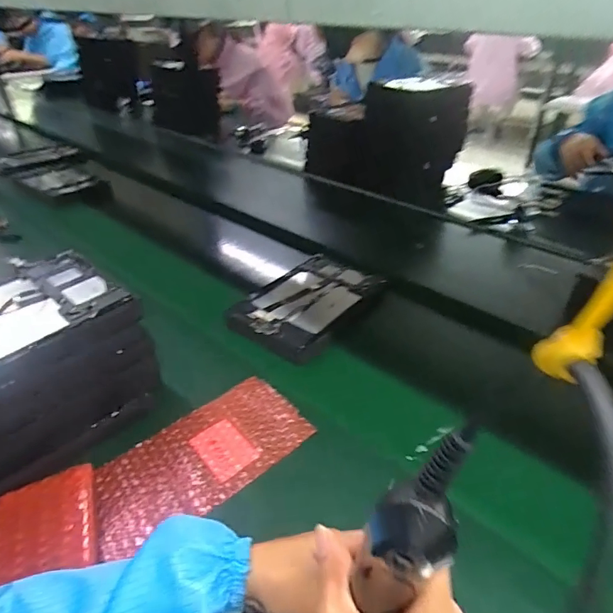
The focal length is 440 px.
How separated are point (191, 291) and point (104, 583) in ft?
1.64

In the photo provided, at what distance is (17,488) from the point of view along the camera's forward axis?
429 millimetres

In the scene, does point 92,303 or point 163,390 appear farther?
point 163,390

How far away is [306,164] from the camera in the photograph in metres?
1.28

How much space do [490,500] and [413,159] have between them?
98.6cm

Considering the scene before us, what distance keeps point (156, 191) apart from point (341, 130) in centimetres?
50.5

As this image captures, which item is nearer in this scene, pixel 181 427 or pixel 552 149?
pixel 181 427

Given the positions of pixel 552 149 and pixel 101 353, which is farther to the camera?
pixel 552 149

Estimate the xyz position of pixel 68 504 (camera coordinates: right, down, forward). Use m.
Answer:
(-0.222, 0.185, 0.413)

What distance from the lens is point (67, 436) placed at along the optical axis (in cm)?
46.8

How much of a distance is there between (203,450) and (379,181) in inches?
40.67

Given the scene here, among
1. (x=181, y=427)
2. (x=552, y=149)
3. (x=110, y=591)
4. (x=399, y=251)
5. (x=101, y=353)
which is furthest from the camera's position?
(x=552, y=149)

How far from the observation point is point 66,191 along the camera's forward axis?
1.11 meters

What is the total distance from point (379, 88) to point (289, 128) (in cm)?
53.2

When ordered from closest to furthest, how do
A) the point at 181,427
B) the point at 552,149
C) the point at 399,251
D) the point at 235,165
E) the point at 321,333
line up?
the point at 181,427 < the point at 321,333 < the point at 399,251 < the point at 552,149 < the point at 235,165

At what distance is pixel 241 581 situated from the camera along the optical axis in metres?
0.32

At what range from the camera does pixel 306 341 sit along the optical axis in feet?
2.02

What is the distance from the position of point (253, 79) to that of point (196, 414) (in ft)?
5.70

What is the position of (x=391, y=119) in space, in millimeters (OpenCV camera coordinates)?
(212, -466, 1100)

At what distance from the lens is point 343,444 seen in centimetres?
58.5

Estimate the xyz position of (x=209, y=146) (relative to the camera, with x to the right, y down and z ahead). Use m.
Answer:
(-0.321, -0.529, 1.466)

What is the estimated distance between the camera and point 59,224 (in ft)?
3.40

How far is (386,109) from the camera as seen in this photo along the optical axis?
1073mm
